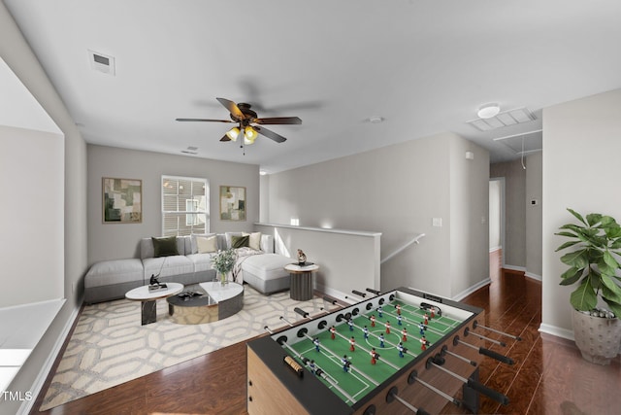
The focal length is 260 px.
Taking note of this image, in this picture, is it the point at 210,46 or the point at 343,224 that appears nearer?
the point at 210,46

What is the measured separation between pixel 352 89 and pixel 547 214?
2.67 meters

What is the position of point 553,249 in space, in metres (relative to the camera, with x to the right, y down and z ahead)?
(2.78, 0.48, 2.93)

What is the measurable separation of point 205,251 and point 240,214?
54.9 inches

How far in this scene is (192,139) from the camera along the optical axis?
14.4 ft

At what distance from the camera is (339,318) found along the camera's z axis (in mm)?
1726

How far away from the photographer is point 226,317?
339cm

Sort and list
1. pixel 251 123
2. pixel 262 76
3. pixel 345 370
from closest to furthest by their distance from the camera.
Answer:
1. pixel 345 370
2. pixel 262 76
3. pixel 251 123

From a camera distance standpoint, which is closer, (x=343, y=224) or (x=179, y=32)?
(x=179, y=32)

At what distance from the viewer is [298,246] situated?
16.8 ft

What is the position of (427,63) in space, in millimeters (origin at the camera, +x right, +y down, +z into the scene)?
(964, -1184, 2105)

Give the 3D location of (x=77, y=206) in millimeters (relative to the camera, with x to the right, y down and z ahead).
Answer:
(-3300, -14, 3611)

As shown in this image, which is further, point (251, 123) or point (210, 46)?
point (251, 123)

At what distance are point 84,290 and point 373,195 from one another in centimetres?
504

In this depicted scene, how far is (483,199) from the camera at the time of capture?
4.80 meters

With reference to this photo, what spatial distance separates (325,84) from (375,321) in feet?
6.99

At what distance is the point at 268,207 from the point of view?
28.9ft

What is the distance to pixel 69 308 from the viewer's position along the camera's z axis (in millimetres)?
3205

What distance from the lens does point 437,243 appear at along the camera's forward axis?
4.02m

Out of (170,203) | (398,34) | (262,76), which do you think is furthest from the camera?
(170,203)

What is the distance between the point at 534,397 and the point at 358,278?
2.20 meters

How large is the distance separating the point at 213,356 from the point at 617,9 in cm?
400

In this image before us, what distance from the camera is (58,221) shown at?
2.83 metres
